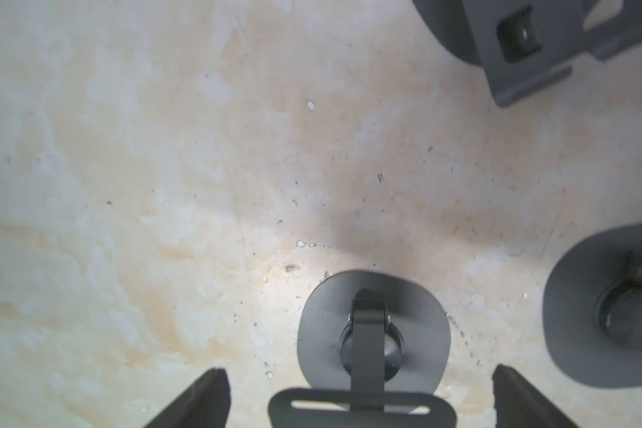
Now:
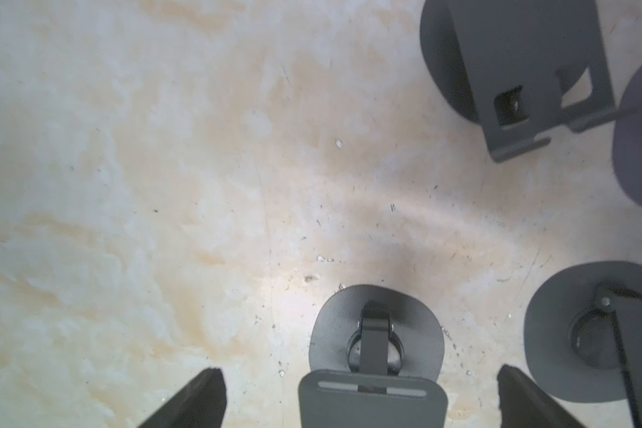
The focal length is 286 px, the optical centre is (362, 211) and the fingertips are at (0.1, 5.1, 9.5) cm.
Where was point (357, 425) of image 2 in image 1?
out of view
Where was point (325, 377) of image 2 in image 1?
[300, 396]
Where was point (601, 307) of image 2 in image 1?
[636, 278]
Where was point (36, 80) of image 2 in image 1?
out of view
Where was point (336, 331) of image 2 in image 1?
[325, 326]
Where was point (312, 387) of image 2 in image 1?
[285, 407]
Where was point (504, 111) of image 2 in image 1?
[509, 44]
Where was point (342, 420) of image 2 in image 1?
out of view
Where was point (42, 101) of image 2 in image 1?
out of view
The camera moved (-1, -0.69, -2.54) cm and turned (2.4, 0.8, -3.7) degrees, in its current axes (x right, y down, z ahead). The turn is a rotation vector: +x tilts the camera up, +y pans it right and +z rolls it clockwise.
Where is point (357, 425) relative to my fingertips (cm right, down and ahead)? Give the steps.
Same point in image 1: out of view, so can't triangulate
Depth: about 11.5 cm
Right of the camera: about -0.2 cm
Down from the camera: about 8.0 cm
From the fingertips = (right, down, depth) - fingertips = (-0.2, 8.0, 11.5) - (0.1, 5.1, 9.5) = (-0.3, 2.9, 2.0) cm
Would closing now pinch that exact spot? no
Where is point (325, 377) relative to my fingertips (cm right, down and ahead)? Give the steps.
Same point in image 1: (300, 396)
Lens distortion: small
Corrected for the turn = (300, 396) rotated by (-2.4, -0.8, 3.7) degrees = (281, 409)
Parallax in x = 281 - 325 = -44 px
Pixels from centre = 281 - 362 = -81 px
Depth = (focal length * move right - pixels from centre * move ahead) / parallax = (286 * (-1) - (-81) * (-2.54)) / (-44) = (-286 - 205.74) / (-44) = -491.74 / (-44) = 11.2 cm
Right of the camera: about -1.4 cm
Down from the camera: about 6.1 cm
From the fingertips = (right, down, depth) - fingertips = (-1.4, 6.1, 11.2) - (0.1, 5.1, 9.5) = (-1.5, 1.0, 1.7) cm
Would closing now pinch that exact spot? maybe
